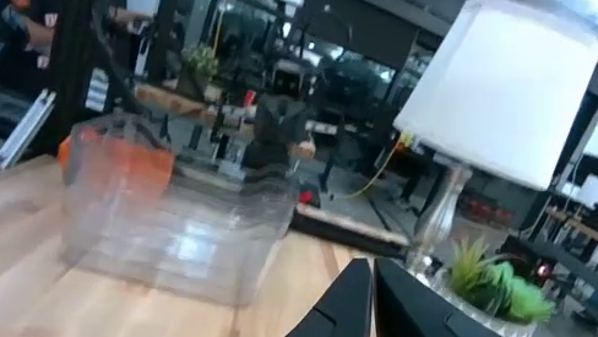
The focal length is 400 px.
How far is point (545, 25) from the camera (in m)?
0.520
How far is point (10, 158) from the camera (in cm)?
60.8
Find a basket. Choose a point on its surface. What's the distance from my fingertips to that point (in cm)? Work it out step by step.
Where the fingertips would meet: pixel (381, 282), depth ≈ 10.9 cm
Basket: pixel (177, 228), depth ≈ 45.0 cm
Forward = object depth - fingertip depth = 45.0 - 10.9 = 34.1 cm
Right of the fingertips ≈ -19.7 cm
Down from the fingertips ≈ -0.2 cm
Total distance = √(forward² + right² + down²) = √(34.1² + (-19.7)² + (-0.2)²) = 39.4 cm
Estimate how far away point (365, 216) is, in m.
4.044
